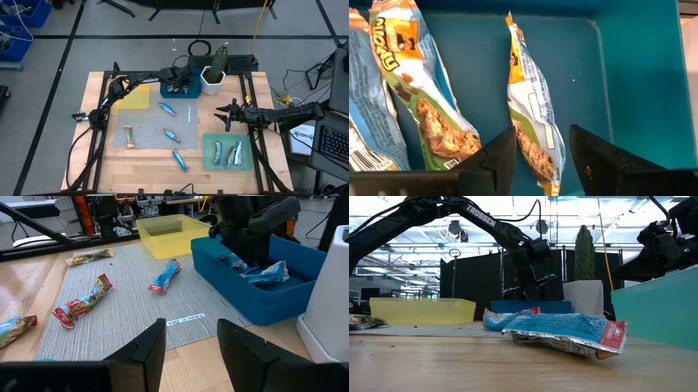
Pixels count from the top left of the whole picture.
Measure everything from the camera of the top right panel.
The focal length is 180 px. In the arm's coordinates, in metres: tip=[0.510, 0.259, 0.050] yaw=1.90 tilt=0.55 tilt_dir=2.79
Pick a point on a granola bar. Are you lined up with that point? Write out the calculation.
Granola bar: at (531, 117)
Where the gripper would land: (532, 128)
Error right in the image ~ 0.000 m
Error up in the image ~ 0.007 m
Image right, in the arm's axes = (cos(yaw), sin(yaw)) = (cos(1.90), sin(1.90)) = (-0.323, 0.946)
Image up, in the arm's axes = (-sin(yaw), cos(yaw)) = (-0.946, -0.323)
Move = error right * image right + error up * image up = 0.000 * (-0.323, 0.946) + 0.007 * (-0.946, -0.323) = (-0.007, -0.002) m
New position = tip + move = (0.510, 0.259) + (-0.007, -0.002) = (0.503, 0.257) m
Distance to move = sqrt((-0.007)**2 + (-0.002)**2) = 0.007 m
Lined up (within 0.02 m)? 0.007 < 0.02, so yes
